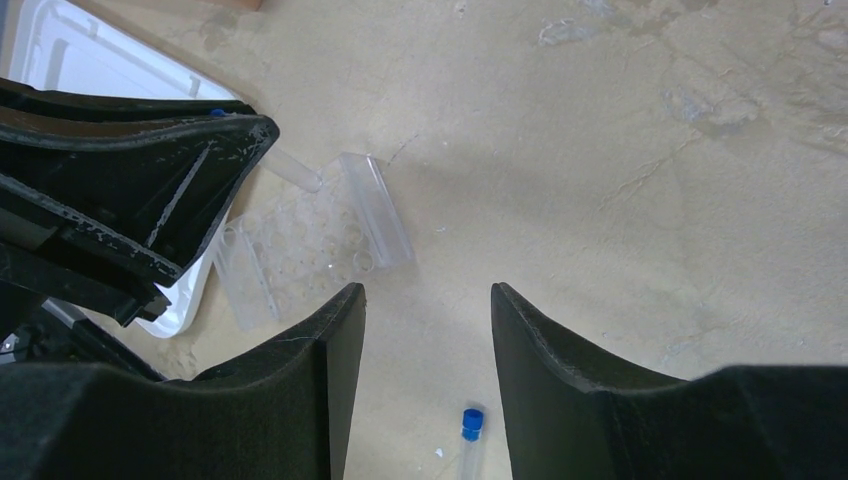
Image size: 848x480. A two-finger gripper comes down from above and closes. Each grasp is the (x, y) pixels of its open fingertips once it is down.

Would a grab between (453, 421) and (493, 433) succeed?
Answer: Yes

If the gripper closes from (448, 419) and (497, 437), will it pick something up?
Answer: Yes

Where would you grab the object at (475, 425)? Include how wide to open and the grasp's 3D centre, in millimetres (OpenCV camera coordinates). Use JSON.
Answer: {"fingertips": [[450, 417], [500, 428]], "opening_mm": 34, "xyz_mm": [28, 115, 283]}

